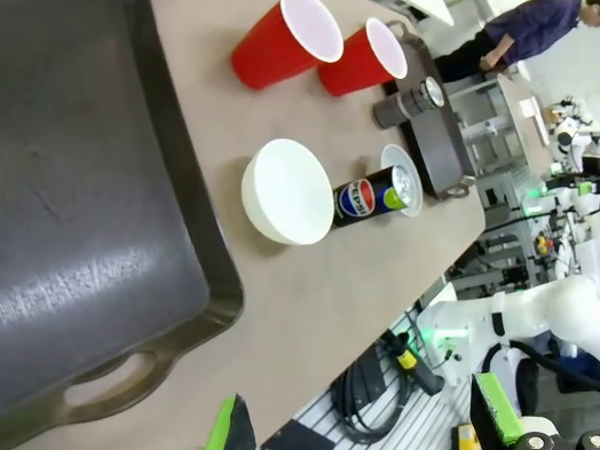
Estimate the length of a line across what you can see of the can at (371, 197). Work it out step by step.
Actual size ≈ 4.5 cm
Edges: (365, 177), (376, 214)
Apparent size = √((376 - 365)² + (214 - 177)²) = 39 px
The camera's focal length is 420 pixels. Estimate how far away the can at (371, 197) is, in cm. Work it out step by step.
Distance = focal length × actual size / apparent size = 420 × 4.5 / 39 = 48.5 cm
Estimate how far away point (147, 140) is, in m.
0.344
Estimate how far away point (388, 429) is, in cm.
74.3
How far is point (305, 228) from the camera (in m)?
0.423
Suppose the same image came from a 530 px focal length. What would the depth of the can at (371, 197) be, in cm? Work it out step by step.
Distance = focal length × actual size / apparent size = 530 × 4.5 / 39 = 61.2 cm
